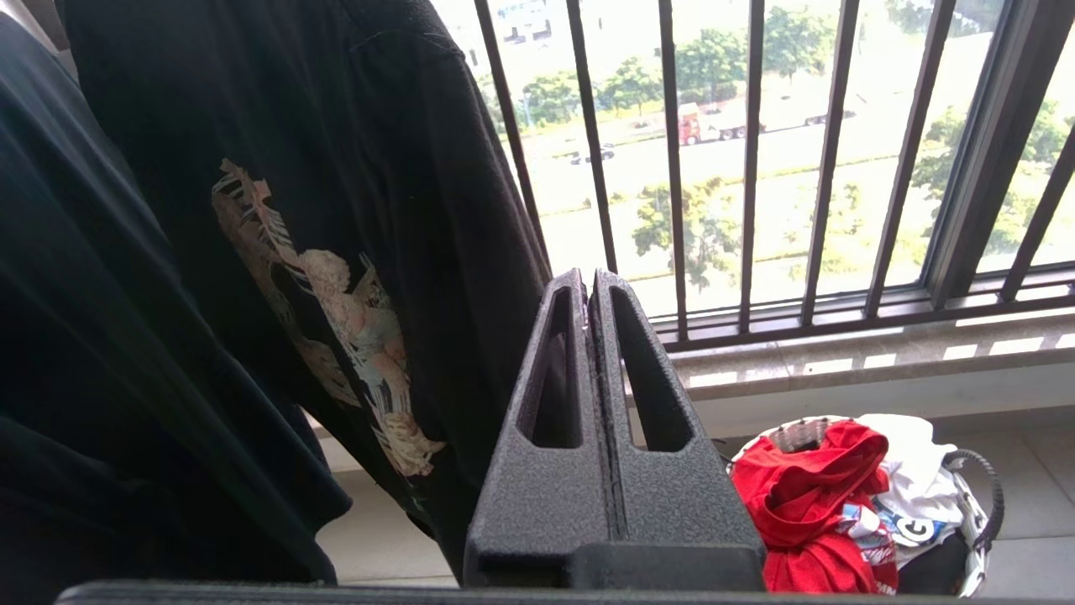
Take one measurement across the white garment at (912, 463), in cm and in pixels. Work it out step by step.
Real span ≈ 20.9 cm
Endpoints: (902, 415), (930, 548)
Apparent span = √((930 - 902)² + (548 - 415)²) = 136 px
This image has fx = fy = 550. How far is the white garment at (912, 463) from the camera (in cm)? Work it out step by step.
Depth = focal length × real span / apparent span = 550 × 20.9 / 136 = 84.5 cm
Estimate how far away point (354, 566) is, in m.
1.324
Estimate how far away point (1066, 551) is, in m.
1.027
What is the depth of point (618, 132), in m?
0.907
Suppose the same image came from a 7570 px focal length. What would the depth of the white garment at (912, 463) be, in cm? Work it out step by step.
Depth = focal length × real span / apparent span = 7570 × 20.9 / 136 = 1163.3 cm
